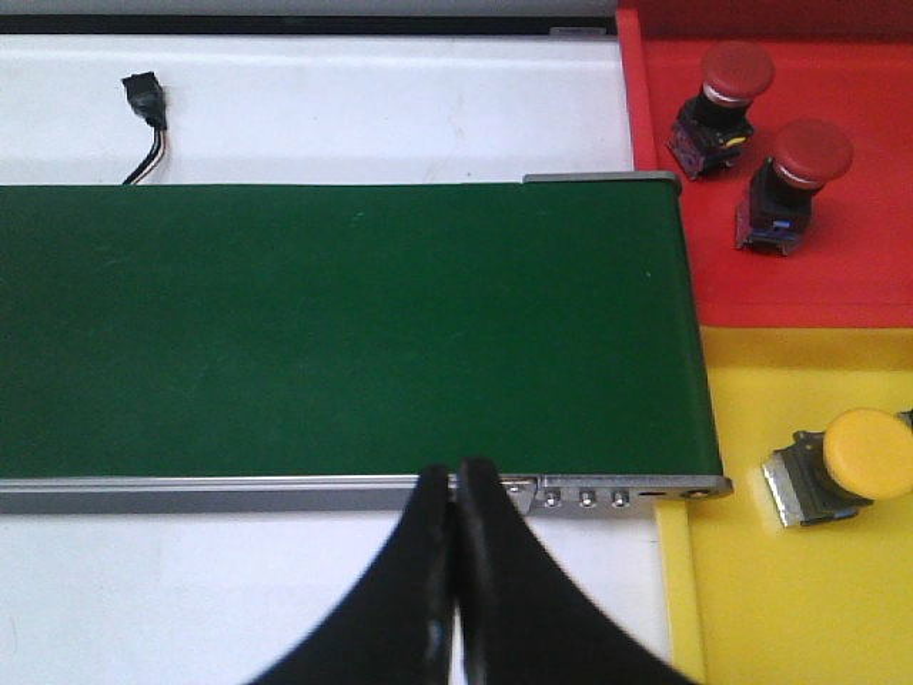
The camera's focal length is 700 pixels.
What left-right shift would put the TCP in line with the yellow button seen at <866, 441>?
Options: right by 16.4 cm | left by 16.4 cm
right by 16.4 cm
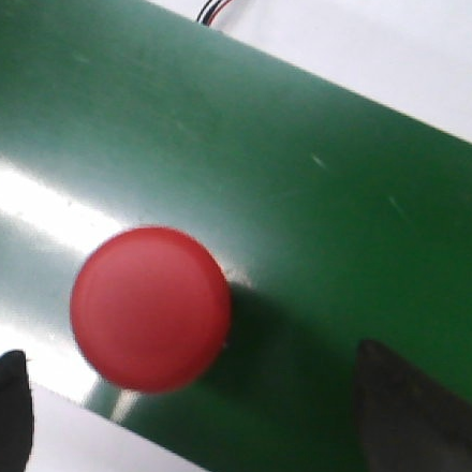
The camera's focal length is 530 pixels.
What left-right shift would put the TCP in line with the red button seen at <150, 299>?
Left by 1.0 cm.
